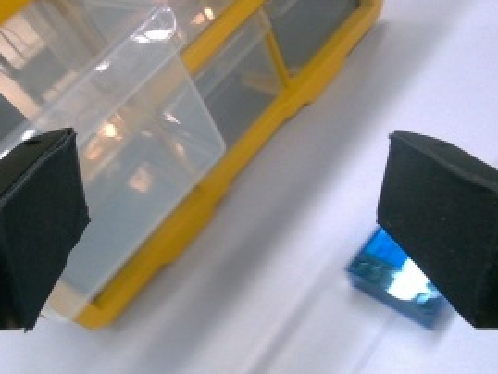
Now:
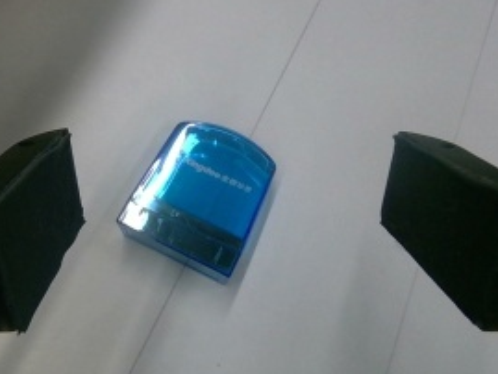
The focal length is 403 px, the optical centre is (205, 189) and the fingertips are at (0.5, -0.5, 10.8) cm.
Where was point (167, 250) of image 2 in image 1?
[383, 295]
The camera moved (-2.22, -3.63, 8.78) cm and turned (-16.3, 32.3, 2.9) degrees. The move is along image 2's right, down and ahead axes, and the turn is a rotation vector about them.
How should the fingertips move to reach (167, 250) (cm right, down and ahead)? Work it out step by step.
Match in image 1: (383, 295)
Lens distortion: small
Without the rotation = (383, 295) rotated by (16.3, -32.3, -2.9) degrees = (144, 169)
Disparity in y = 169 - 250 = -81 px
Pixels from centre = 169 - 189 = -20 px
Depth = (focal length × move down - pixels from centre × move ahead) / disparity = (403 × (-3.63) - (-20) × 8.78) / (-81) = (-1462.89 - (-175.6)) / (-81) = -1287.29 / (-81) = 15.9 cm
Right of the camera = (x - centre x) × depth / focal length = (167 - 205) × 15.9 / 403 = -1.5 cm
Down from the camera = (y - centre y) × depth / focal length = (250 - 189) × 15.9 / 403 = 2.4 cm
From the fingertips = (right, down, depth) - fingertips = (-1.5, 2.4, 15.9) - (0.5, -0.5, 10.8) = (-2.0, 2.9, 5.1) cm
Would closing now pinch that exact spot? no
